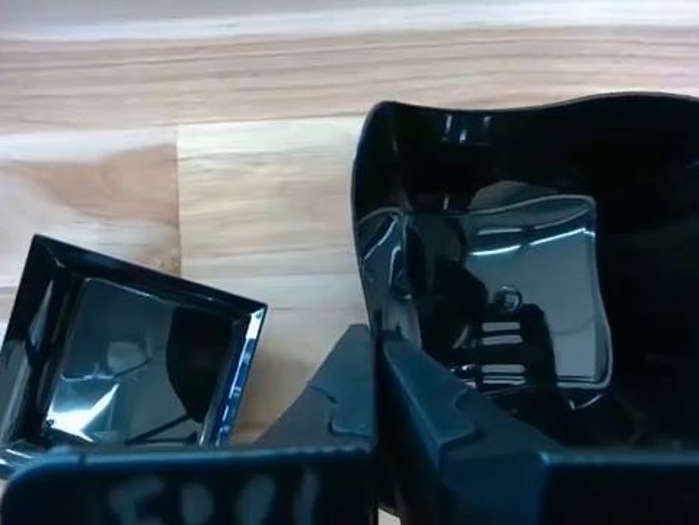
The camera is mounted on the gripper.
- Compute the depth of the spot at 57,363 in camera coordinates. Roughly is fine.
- 13 cm
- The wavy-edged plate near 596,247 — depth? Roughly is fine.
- 13 cm
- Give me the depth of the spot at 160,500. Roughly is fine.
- 4 cm
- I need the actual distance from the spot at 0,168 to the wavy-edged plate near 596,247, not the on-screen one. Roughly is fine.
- 17 cm
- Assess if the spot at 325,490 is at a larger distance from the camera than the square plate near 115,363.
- nope
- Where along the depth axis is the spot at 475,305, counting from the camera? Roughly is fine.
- 13 cm
